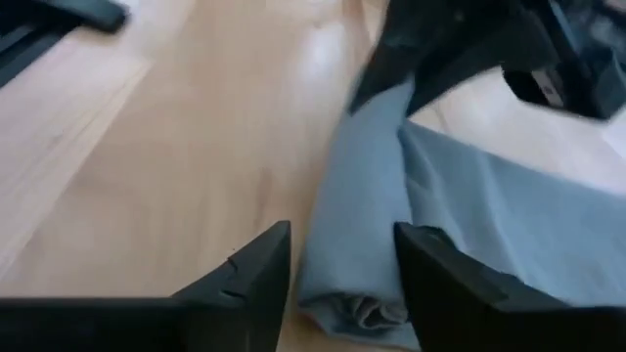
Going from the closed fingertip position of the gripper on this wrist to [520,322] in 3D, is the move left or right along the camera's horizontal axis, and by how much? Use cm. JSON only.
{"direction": "right", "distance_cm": 2.2}

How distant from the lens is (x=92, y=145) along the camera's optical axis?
0.129 metres

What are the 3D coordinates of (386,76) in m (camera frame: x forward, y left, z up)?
(0.150, -0.034, 0.048)

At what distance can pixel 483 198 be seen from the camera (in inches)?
6.95

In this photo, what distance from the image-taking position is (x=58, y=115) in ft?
0.438

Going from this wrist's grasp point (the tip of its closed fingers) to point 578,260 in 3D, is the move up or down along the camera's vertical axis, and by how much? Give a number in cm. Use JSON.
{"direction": "down", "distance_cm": 2.7}

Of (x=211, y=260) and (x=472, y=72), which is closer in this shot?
(x=211, y=260)

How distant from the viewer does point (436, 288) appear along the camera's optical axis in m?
0.076

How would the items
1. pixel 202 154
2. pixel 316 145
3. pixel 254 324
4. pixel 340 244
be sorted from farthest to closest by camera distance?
pixel 316 145 > pixel 202 154 > pixel 340 244 > pixel 254 324

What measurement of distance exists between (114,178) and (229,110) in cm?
6.6

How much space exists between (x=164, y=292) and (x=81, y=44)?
0.482 ft

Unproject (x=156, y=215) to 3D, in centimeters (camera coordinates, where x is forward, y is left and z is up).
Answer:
(11.8, 5.9, -1.4)

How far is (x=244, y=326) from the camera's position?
0.186 feet

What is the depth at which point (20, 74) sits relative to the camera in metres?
0.142

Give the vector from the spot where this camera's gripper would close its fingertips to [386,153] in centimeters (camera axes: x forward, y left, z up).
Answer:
(2.3, -2.0, 2.9)

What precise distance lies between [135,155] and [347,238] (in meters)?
0.095

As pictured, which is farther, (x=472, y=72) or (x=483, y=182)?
(x=483, y=182)

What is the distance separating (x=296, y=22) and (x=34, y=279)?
0.242 metres

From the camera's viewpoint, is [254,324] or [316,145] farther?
[316,145]

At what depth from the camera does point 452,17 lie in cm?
14.1

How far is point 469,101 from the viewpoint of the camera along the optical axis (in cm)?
26.0

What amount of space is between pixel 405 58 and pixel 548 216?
5.16 inches

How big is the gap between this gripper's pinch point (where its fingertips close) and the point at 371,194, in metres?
0.017

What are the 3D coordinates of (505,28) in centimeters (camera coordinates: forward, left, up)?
(13.5, -8.2, 6.4)

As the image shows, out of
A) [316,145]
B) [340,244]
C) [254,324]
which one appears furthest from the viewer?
[316,145]

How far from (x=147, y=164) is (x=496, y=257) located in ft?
0.546

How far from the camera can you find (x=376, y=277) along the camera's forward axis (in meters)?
0.097
